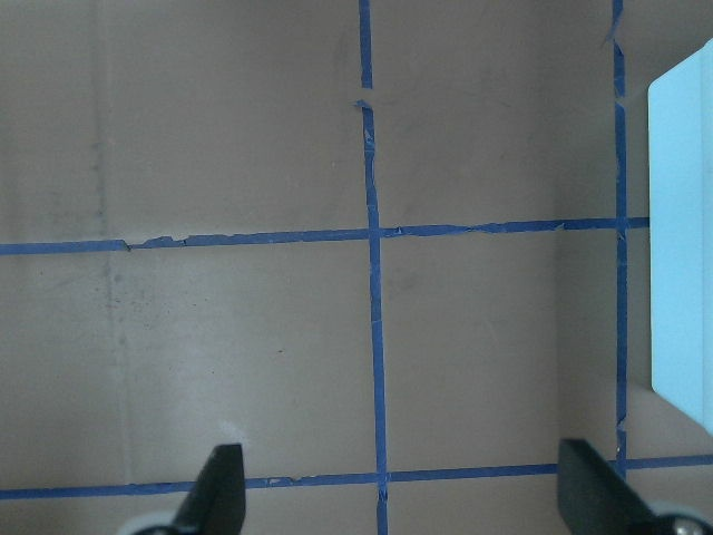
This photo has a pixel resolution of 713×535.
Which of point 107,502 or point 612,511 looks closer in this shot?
point 612,511

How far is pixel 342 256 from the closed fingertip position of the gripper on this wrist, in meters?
0.339

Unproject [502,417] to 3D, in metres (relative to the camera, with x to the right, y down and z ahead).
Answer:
(0.137, 0.151, 0.506)

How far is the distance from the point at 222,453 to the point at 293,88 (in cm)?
40.2

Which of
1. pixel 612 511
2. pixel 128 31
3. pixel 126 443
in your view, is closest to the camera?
pixel 612 511

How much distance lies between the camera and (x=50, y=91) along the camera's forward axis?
0.474 metres

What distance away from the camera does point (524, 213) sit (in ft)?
1.610

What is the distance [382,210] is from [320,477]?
0.883 ft

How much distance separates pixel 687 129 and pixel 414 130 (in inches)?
9.06

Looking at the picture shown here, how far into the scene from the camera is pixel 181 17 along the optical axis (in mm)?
471

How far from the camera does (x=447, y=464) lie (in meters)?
0.509

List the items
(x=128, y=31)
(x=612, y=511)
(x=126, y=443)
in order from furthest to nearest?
(x=126, y=443), (x=128, y=31), (x=612, y=511)

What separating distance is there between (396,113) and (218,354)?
0.935 ft

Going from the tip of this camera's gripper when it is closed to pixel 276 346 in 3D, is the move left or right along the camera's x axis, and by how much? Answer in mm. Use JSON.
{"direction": "left", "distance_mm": 94}

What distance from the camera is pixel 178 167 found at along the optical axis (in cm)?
48.1

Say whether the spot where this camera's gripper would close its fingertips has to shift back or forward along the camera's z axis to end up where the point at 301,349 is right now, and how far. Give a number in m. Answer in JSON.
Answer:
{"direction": "forward", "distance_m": 0.338}

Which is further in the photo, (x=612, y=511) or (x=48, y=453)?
(x=48, y=453)

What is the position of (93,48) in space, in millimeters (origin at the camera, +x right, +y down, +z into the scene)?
(-249, -198, 472)

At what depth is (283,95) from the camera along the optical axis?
0.478m

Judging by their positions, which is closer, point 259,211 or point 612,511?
point 612,511

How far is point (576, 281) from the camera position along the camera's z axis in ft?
1.631

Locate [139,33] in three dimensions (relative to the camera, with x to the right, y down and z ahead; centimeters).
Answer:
(-20.5, -21.1, 47.1)

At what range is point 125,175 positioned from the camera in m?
0.481

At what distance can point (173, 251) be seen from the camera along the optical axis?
48.7 centimetres

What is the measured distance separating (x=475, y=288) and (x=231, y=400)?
26.0cm

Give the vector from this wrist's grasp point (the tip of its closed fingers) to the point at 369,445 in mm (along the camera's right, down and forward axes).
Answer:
(-5, 118, 346)

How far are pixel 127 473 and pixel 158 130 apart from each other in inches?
13.09
